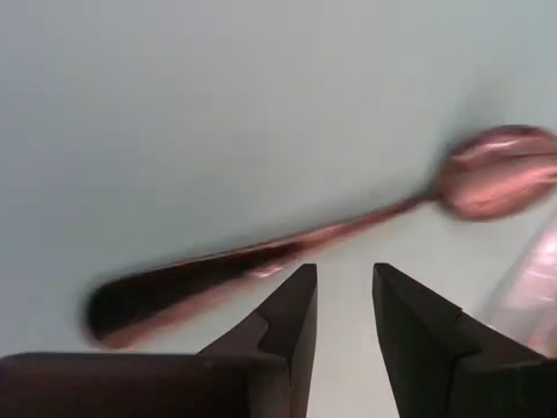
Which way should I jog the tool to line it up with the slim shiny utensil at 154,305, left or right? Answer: left
